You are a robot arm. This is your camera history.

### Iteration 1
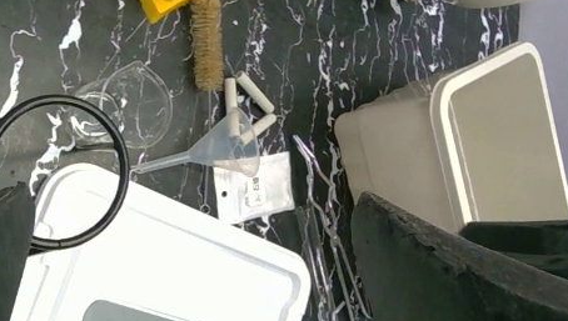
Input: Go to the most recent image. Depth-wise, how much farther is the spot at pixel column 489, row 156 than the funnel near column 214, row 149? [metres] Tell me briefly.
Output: Roughly 0.204 m.

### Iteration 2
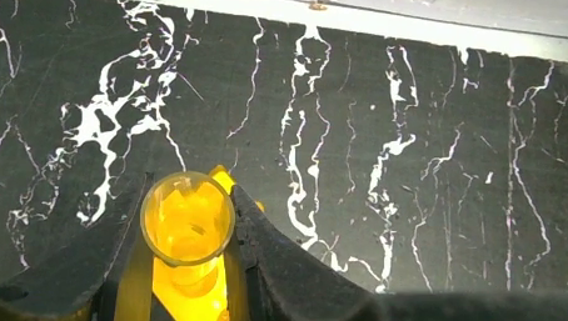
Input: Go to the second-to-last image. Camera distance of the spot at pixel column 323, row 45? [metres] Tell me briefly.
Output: The spot at pixel column 323, row 45 sits about 0.604 m away.
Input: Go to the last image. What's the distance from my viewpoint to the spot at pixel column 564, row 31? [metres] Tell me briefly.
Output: Somewhere near 0.411 m.
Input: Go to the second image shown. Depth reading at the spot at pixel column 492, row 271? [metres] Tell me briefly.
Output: That's 0.360 m.
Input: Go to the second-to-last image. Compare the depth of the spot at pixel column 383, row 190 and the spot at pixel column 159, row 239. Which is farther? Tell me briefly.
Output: The spot at pixel column 383, row 190 is deeper.
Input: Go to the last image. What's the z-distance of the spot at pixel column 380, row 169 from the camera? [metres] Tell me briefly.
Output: Its depth is about 0.362 m.
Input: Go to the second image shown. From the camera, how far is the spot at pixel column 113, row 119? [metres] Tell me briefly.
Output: Approximately 0.338 m.
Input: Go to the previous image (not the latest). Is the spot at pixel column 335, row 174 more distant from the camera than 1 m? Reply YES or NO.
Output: NO.
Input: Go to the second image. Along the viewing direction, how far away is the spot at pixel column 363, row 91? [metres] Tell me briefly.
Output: 0.372 m.
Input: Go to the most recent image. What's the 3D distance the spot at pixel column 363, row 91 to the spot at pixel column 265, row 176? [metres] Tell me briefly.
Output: They're about 0.089 m apart.
